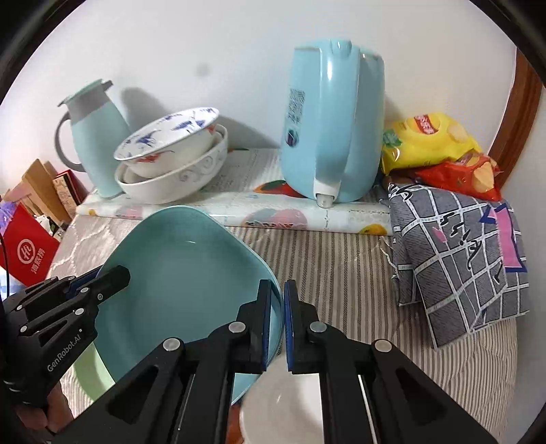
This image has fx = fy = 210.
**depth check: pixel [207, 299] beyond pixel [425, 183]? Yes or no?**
no

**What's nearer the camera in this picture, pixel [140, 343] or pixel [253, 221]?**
pixel [140, 343]

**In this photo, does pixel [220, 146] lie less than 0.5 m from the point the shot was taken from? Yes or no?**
yes

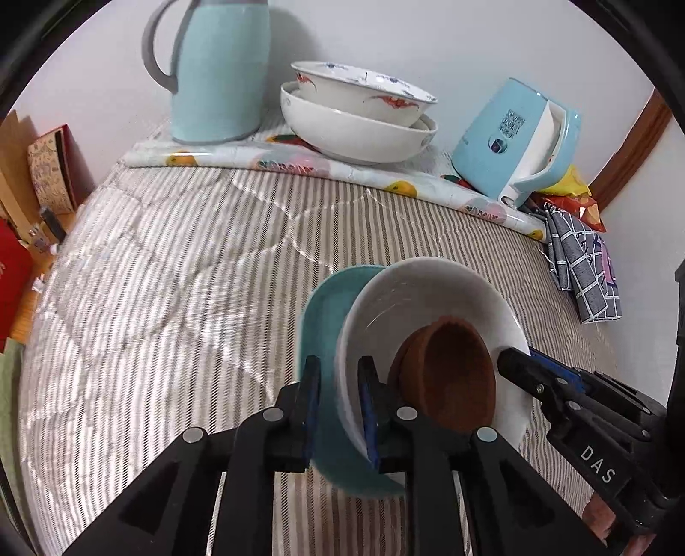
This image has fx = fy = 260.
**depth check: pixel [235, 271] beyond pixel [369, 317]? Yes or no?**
yes

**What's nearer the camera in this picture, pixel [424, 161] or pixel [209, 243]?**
pixel [209, 243]

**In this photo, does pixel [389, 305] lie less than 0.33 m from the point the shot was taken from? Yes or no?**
yes

